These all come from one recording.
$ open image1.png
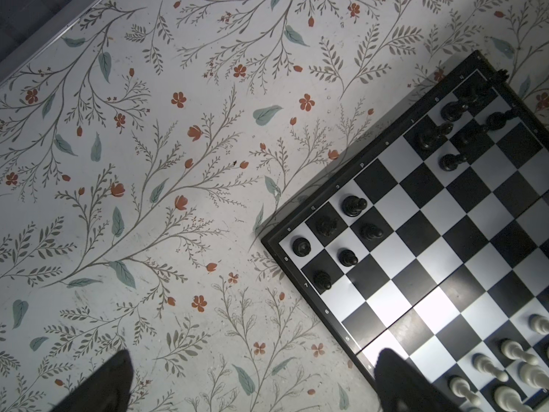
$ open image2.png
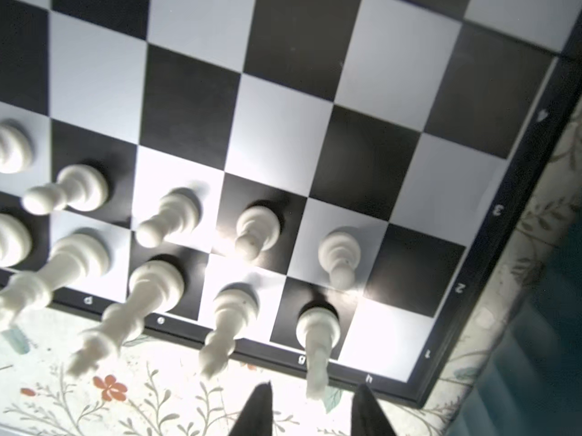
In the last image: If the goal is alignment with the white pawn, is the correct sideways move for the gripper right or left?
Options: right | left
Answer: left
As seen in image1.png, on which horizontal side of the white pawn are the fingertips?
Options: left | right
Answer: left
